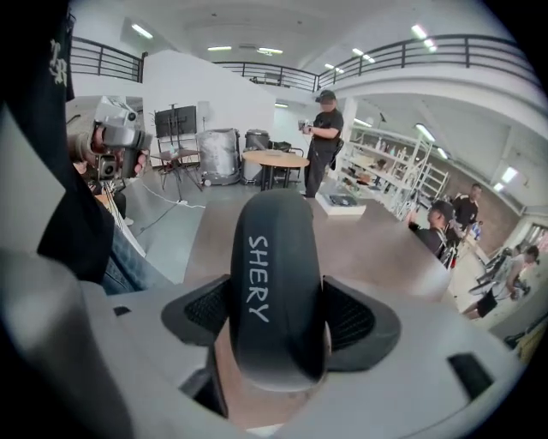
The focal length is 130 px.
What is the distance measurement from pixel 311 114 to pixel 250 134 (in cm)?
463.6

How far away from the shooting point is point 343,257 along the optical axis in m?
0.435

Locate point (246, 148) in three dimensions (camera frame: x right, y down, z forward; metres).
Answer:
(-0.632, -1.413, 2.498)

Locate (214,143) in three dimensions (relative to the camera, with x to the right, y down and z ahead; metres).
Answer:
(-1.124, -1.319, 2.043)

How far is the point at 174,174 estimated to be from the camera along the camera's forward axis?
2.817 meters

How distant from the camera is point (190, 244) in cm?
130.0

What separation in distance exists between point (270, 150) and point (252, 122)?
195.5cm

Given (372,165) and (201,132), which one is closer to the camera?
(201,132)

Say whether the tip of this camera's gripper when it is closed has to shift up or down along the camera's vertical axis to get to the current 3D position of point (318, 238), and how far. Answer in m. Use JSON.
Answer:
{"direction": "down", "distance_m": 0.038}

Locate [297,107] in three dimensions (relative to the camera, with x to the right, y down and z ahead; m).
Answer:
(1.016, -5.203, 5.095)

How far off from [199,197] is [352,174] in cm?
366.6

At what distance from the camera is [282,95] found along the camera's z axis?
3.847 metres

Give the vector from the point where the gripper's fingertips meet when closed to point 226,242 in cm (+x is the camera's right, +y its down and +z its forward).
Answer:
(-17.0, 3.9, 33.1)

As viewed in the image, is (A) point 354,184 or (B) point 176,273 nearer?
(B) point 176,273

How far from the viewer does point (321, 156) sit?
1.739m

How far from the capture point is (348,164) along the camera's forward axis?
3494mm

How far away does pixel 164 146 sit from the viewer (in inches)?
107.18

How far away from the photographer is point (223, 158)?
224.1 centimetres

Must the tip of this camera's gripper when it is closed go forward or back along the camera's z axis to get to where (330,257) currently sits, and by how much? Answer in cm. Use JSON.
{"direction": "forward", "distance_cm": 32.5}

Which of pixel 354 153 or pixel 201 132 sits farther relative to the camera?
pixel 354 153

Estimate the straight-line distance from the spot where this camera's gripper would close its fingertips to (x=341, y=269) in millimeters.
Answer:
386

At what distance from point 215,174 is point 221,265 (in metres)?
2.460

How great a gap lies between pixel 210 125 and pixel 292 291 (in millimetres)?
4084

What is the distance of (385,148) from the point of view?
6.439 feet

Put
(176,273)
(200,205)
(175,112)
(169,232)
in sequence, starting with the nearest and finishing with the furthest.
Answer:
(176,273) → (169,232) → (200,205) → (175,112)

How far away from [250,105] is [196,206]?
9.667 feet

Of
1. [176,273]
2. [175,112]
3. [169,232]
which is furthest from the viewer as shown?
[175,112]
